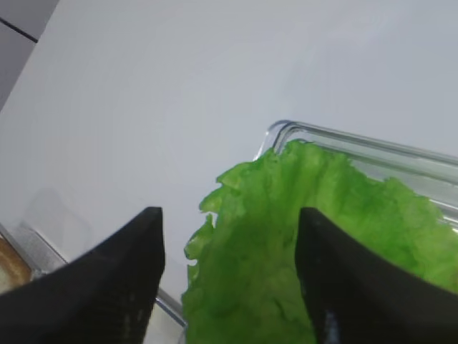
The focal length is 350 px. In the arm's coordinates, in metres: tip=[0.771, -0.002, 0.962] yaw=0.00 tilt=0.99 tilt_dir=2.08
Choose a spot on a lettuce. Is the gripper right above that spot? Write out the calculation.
Lettuce: at (242, 297)
Going straight down, the gripper lands at: (345, 271)
Gap right in the picture ≈ -0.021 m
Gap up in the picture ≈ -0.018 m
Picture right, in the arm's axes = (cos(yaw), sin(yaw)) = (cos(0.00), sin(0.00)) = (1.000, 0.000)
Picture up, in the arm's axes = (-sin(yaw), cos(yaw)) = (0.000, 1.000)
Move = gap right × picture right + gap up × picture up = -0.021 × (1.000, 0.000) + (-0.018) × (0.000, 1.000) = (-0.021, -0.018) m
New position = tip + move = (0.771, -0.002) + (-0.021, -0.018) = (0.750, -0.020) m
Distance to move = √((-0.021)² + (-0.018)²) = 0.028 m
Lined up (within 0.02 m)? 0.028 ≥ 0.02, so no
